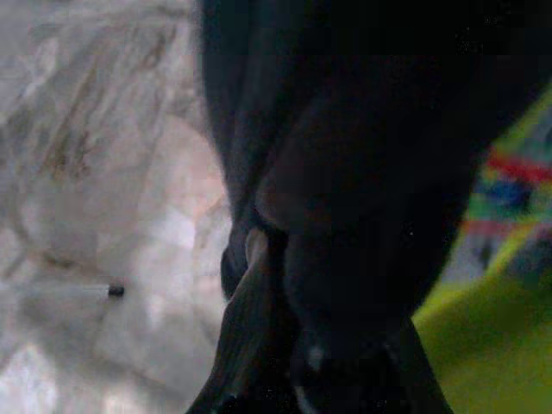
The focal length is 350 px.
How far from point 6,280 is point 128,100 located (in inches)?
21.74

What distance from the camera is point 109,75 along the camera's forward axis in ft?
3.477

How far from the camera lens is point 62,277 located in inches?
30.11

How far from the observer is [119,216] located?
2.717 feet

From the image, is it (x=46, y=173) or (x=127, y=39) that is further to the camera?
(x=127, y=39)

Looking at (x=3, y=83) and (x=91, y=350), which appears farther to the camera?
(x=3, y=83)

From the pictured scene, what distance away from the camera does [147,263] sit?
773 mm

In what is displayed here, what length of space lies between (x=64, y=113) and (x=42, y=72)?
0.704 ft

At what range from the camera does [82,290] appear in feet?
2.428

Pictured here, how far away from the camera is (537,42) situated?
0.074 metres

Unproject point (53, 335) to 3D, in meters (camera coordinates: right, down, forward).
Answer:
(-0.456, 0.271, 0.711)

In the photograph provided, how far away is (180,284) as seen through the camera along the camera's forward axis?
2.451ft

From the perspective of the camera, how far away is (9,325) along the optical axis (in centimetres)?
72.3

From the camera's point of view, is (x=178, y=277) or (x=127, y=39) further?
(x=127, y=39)

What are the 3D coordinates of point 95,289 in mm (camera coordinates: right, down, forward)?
(-383, 183, 734)

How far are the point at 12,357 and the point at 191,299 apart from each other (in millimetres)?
367

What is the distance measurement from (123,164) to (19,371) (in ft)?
1.618

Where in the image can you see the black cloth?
(361, 172)
